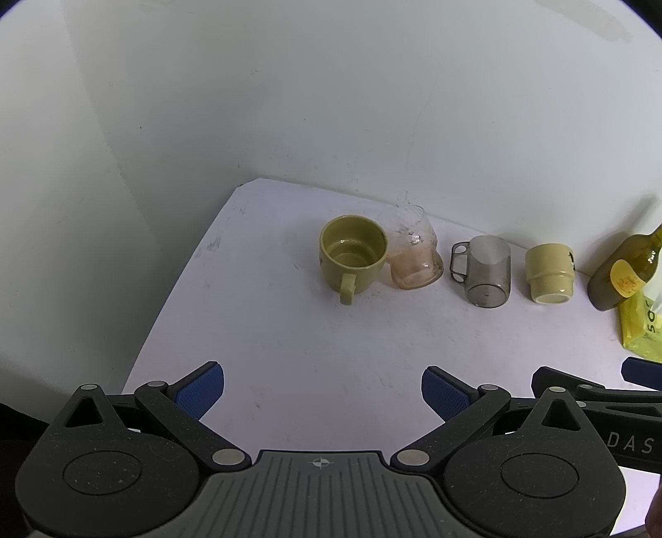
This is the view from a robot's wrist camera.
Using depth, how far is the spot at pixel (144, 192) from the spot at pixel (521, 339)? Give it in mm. 812 mm
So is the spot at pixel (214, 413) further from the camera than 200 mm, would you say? yes
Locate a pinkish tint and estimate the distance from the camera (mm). (414, 257), 379 mm
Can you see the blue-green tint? no
